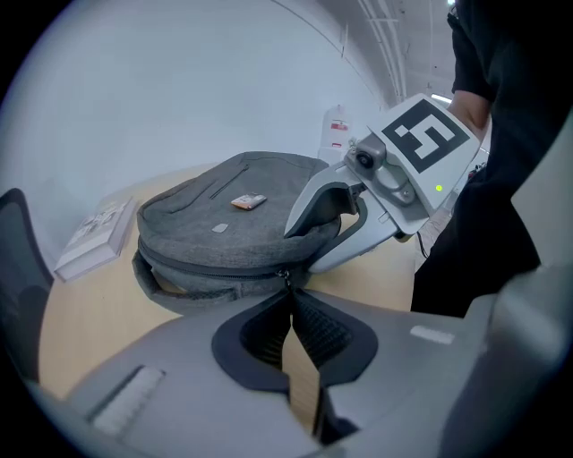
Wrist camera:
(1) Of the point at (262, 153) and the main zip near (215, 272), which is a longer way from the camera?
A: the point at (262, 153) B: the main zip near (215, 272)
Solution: A
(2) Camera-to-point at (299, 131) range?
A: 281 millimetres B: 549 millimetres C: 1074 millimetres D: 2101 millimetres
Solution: C
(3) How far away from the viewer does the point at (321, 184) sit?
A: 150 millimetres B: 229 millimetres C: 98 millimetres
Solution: A
